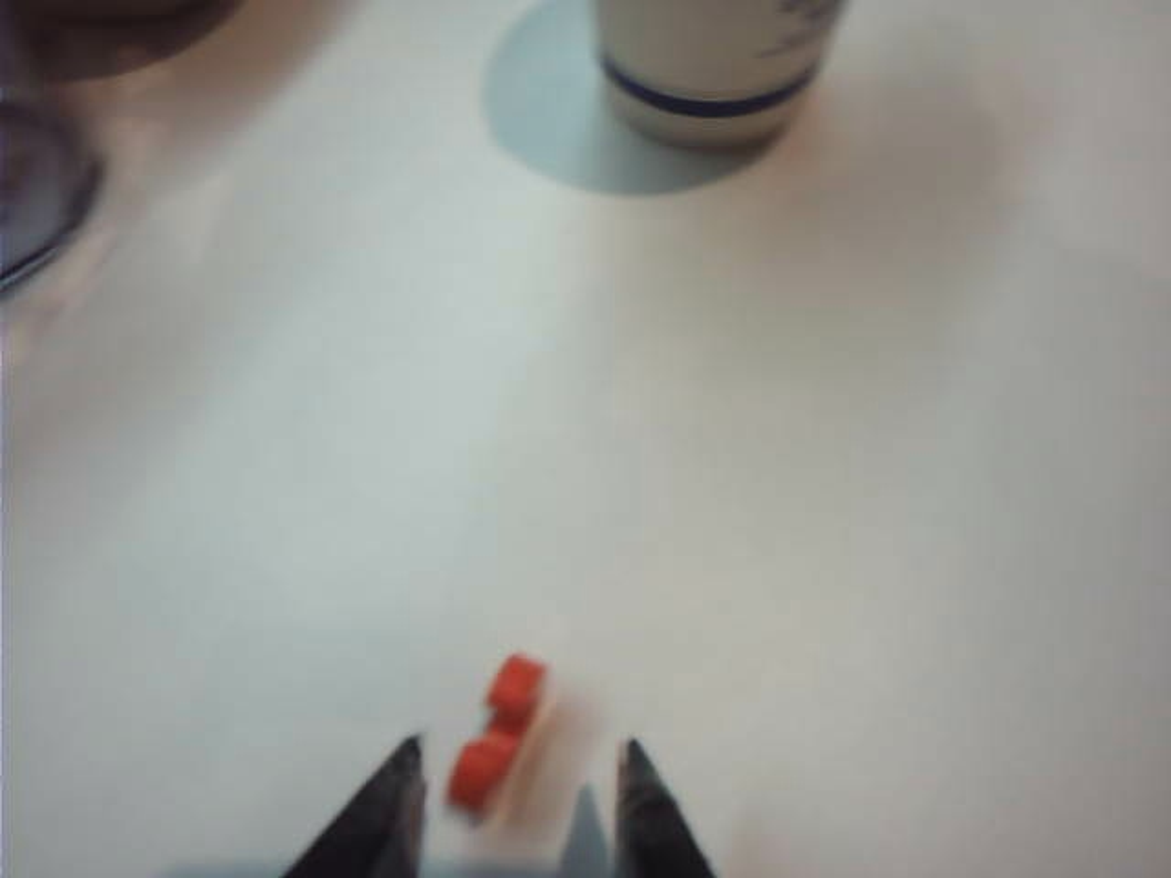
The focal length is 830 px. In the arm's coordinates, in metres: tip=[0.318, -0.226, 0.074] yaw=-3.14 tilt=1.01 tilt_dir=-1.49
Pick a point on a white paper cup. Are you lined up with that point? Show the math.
White paper cup: pixel (701, 72)
Spot straight below the gripper: (571, 808)
Offset right in the image: about 0.025 m
Offset up in the image: about 0.136 m
Image right, in the arm's axes = (cos(yaw), sin(yaw)) = (cos(-3.14), sin(-3.14)) = (-1.000, -0.002)
Image up, in the arm's axes = (-sin(yaw), cos(yaw)) = (0.002, -1.000)
Move = offset right * image right + offset up * image up = 0.025 * (-1.000, -0.002) + 0.136 * (0.002, -1.000) = (-0.025, -0.136) m
Target = tip + move = (0.318, -0.226) + (-0.025, -0.136) = (0.293, -0.362) m
Length of the move = sqrt((-0.025)^2 + (-0.136)^2) = 0.138 m
Lined up (within 0.02 m)? 0.138 >= 0.02, so no
